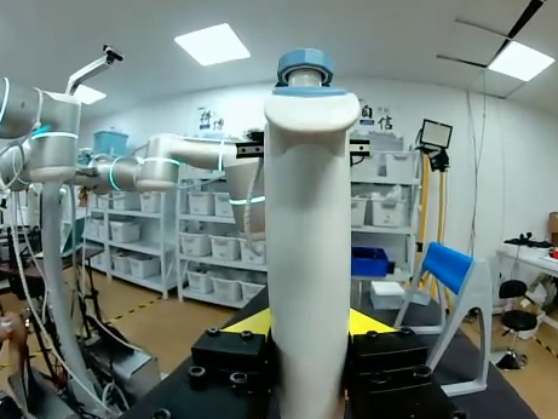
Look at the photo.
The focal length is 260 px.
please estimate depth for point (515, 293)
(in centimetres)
~122.9 cm
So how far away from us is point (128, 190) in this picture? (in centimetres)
~79.9 cm
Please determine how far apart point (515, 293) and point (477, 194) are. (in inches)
~52.9 in
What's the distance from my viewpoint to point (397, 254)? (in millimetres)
~2447 mm
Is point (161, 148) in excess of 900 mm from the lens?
No
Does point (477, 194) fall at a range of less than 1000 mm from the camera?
No
